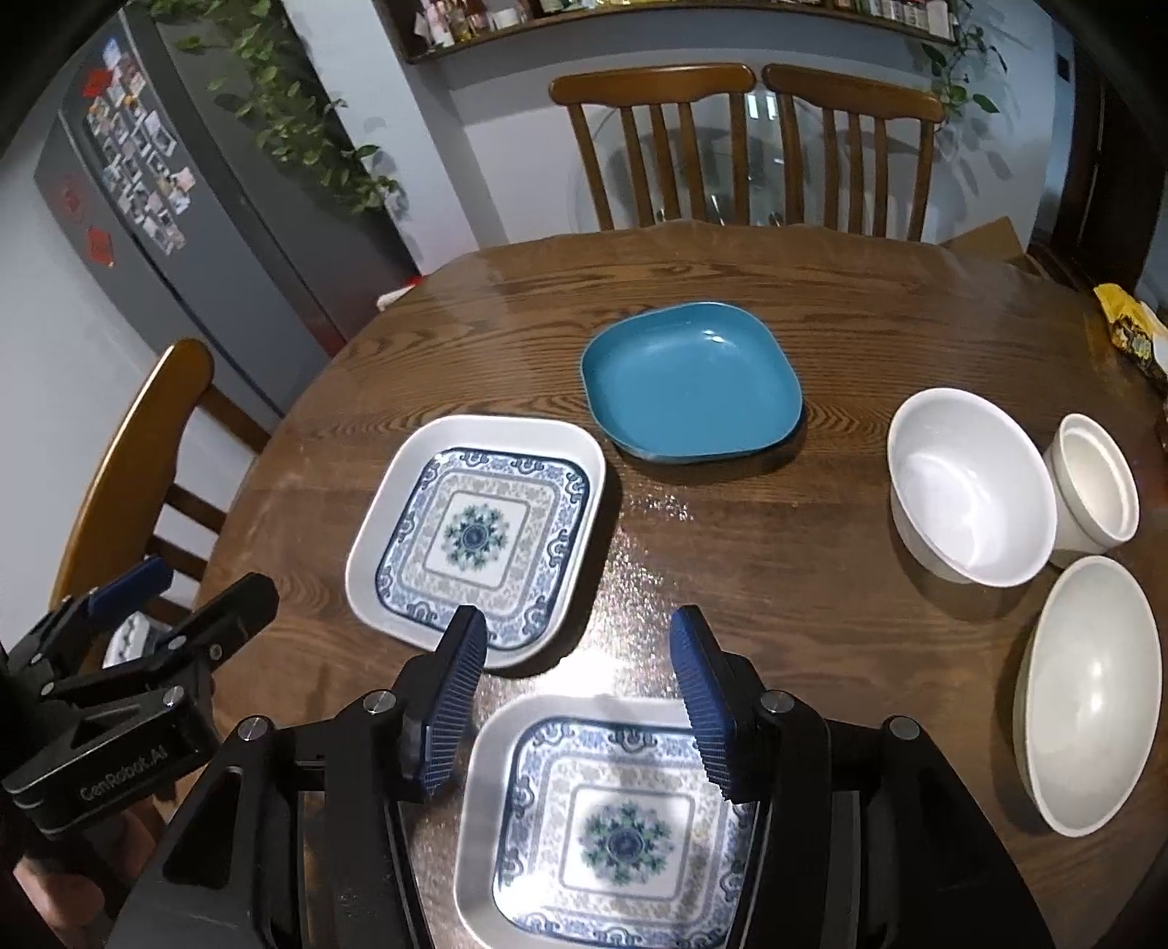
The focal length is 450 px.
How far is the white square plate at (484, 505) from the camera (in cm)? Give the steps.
Physical size ≈ 13.6 cm
Edge pixels: (442, 633), (509, 417)
Size in the image = √((509 − 442)² + (633 − 417)²) = 226 px
Depth = focal length × physical size ÷ size in the image = 450 × 13.6 ÷ 226 = 27.1 cm
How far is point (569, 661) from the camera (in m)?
0.214
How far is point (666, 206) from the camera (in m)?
0.878
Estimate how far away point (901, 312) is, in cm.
28.1
